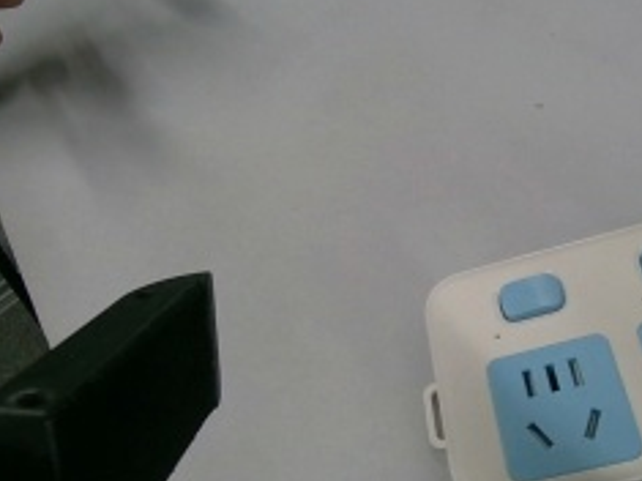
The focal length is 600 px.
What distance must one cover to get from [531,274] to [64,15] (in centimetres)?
41.0

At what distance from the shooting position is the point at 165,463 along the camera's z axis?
8.2 centimetres

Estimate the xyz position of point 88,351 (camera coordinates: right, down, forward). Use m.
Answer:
(-0.027, 0.013, 0.075)

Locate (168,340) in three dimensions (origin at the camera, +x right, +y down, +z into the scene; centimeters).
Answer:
(-2.0, 1.3, 8.3)

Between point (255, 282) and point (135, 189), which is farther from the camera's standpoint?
point (135, 189)

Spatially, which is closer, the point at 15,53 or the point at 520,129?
the point at 520,129

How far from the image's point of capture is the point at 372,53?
11.84 inches

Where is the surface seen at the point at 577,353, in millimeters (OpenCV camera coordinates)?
(69, 31, 151)

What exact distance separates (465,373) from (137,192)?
20.9cm

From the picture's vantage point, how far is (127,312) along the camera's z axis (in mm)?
85

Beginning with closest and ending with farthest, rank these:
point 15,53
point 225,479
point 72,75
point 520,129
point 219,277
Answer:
point 225,479, point 520,129, point 219,277, point 72,75, point 15,53

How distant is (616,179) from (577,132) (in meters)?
0.028

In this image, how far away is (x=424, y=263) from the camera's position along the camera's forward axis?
8.72 inches

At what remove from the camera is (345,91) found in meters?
0.293

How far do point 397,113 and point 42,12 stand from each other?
0.326 meters

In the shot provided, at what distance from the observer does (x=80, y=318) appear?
0.927ft

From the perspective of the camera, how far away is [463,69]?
269 mm

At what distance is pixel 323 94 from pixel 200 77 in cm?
8.5

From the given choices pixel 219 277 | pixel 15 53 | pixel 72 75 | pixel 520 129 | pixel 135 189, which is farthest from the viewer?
pixel 15 53

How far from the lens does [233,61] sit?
34.5cm

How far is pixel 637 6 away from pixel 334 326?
0.193 metres

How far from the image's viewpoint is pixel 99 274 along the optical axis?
0.293 m
